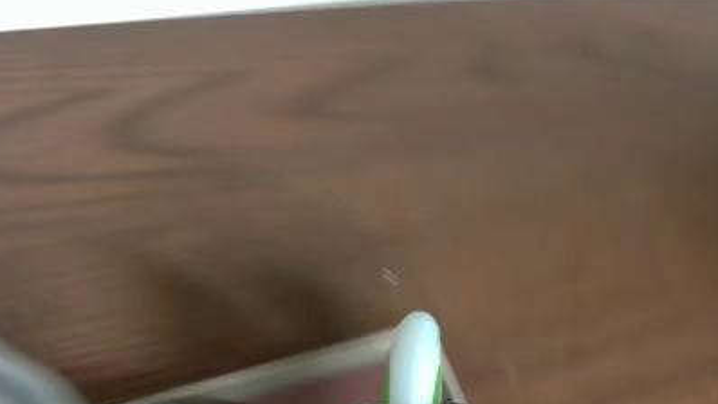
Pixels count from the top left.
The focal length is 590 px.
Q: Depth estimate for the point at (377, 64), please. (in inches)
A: 15.8 in.
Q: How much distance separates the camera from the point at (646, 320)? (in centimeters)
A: 29.3 cm.
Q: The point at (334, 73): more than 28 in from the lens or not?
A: Nope.
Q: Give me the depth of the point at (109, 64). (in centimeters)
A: 36.9 cm.
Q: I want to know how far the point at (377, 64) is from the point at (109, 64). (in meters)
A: 0.168 m.
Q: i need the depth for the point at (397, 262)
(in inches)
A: 11.8 in.
